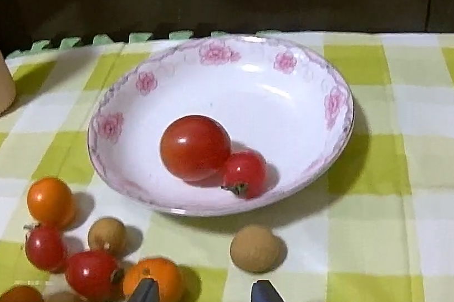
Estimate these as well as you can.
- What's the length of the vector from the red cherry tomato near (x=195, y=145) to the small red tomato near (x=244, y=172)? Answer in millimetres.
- 33 mm
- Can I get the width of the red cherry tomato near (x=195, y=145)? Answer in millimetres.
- 40 mm
